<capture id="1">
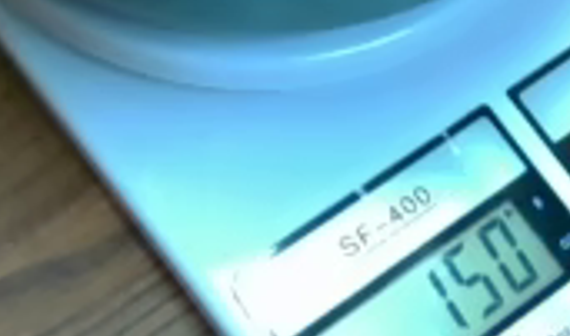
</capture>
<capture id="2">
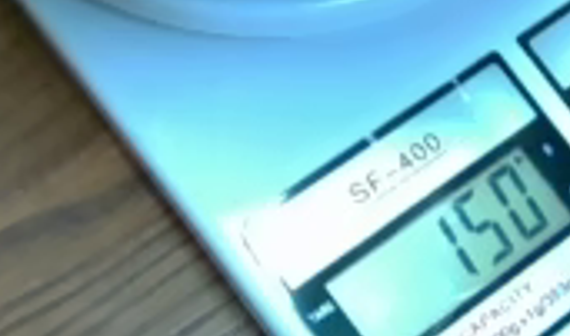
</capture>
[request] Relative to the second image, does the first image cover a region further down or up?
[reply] Up.
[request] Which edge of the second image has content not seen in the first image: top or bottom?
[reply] Bottom.
